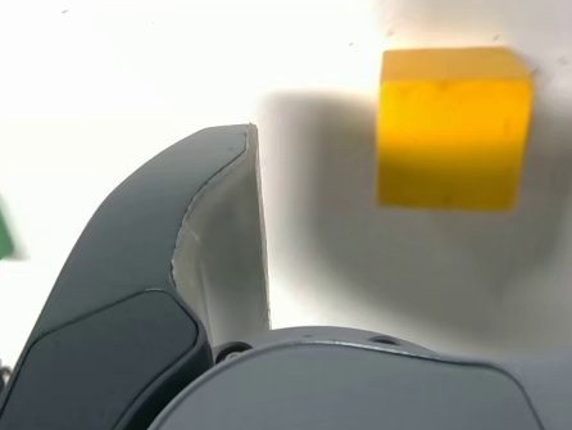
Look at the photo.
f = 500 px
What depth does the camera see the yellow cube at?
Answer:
Roughly 0.139 meters.
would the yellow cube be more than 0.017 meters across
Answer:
Yes.
